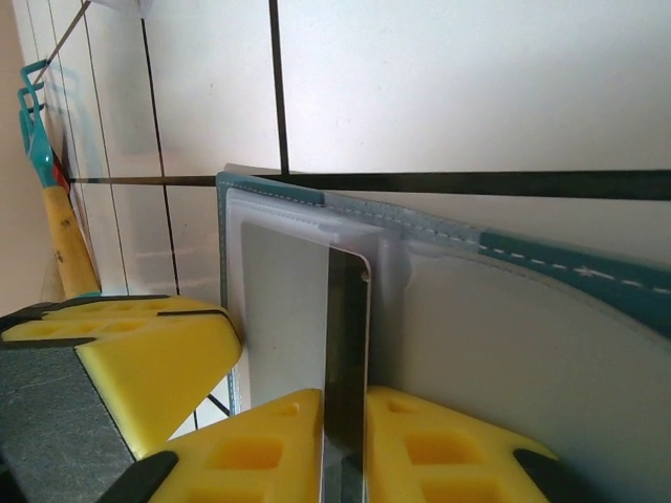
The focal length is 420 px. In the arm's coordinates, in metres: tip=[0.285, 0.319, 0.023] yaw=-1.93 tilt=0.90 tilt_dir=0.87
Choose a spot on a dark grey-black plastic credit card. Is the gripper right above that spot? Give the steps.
Dark grey-black plastic credit card: at (346, 315)
Going straight down, the gripper lands at: (352, 404)
Offset right in the image: about -0.004 m
Offset up in the image: about 0.020 m
Image right, in the arm's axes = (cos(yaw), sin(yaw)) = (cos(-1.93), sin(-1.93)) = (-0.352, -0.936)
Image up, in the arm's axes = (-sin(yaw), cos(yaw)) = (0.936, -0.352)
Move = offset right * image right + offset up * image up = -0.004 * (-0.352, -0.936) + 0.020 * (0.936, -0.352) = (0.020, -0.003) m
Goal = tip + move = (0.285, 0.319) + (0.020, -0.003) = (0.305, 0.316) m
Distance to move = sqrt(0.020^2 + (-0.003)^2) = 0.02022 m
Lined up (within 0.02 m)? 0.02022 >= 0.02, so no
